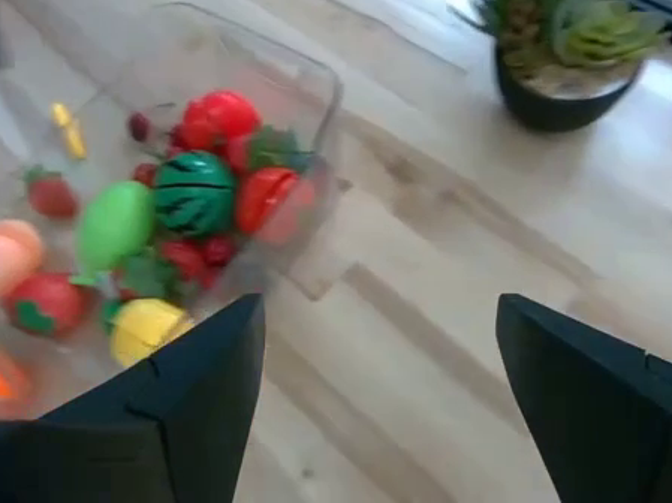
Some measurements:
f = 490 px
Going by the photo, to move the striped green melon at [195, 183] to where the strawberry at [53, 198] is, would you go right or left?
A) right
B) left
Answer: B
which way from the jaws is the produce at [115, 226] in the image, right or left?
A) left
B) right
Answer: A
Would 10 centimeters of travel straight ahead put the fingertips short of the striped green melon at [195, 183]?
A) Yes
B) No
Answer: A
